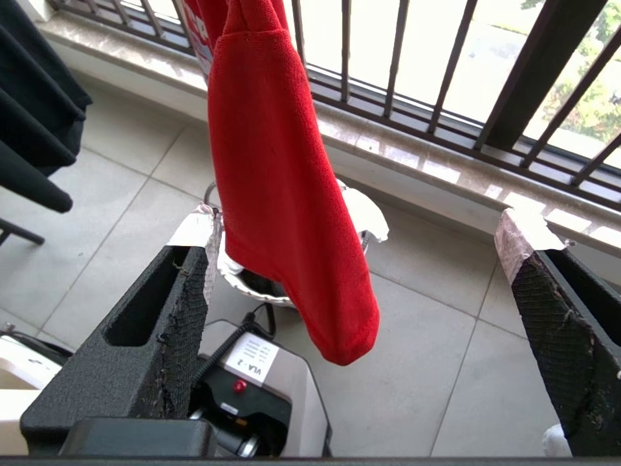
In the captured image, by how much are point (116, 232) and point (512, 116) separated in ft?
4.115

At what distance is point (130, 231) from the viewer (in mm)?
1432

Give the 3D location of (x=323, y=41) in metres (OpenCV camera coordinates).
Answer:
(0.036, -0.507, 1.102)

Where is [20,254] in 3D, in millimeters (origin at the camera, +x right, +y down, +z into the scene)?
(-975, 73, 1434)

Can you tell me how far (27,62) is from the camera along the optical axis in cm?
78.0

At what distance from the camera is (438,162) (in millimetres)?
1103

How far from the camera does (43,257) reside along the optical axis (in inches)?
56.02

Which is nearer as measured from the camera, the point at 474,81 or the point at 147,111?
the point at 474,81

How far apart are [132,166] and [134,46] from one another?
40.3cm

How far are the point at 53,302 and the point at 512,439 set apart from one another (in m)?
1.420

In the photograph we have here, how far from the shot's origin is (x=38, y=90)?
0.829 metres

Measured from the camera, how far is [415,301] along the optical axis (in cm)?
122.4

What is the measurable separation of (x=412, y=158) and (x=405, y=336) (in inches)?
19.77

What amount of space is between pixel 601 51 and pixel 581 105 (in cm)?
15.7

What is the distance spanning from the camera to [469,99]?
3.314 ft

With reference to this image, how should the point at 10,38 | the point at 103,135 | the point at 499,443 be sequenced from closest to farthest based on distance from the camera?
the point at 10,38
the point at 499,443
the point at 103,135

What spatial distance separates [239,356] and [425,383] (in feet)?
1.714

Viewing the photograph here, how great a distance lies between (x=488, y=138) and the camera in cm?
103.2

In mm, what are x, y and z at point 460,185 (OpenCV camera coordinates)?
(391, -124, 1065)

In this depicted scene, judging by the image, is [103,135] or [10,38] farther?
[103,135]

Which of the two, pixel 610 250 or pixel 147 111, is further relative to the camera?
pixel 147 111

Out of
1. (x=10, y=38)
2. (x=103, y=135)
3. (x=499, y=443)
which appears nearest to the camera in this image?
(x=10, y=38)

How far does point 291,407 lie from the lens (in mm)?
940
